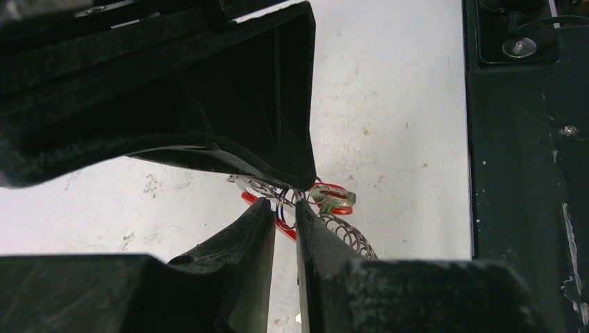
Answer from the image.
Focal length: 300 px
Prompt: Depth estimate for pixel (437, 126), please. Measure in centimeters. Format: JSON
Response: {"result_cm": 30.7}

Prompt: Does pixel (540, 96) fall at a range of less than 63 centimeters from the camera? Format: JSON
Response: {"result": true}

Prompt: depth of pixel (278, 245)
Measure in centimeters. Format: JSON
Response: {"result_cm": 29.3}

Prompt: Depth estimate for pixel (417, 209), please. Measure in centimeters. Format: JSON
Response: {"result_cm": 27.4}

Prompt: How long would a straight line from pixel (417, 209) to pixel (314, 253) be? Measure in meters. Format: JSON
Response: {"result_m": 0.222}

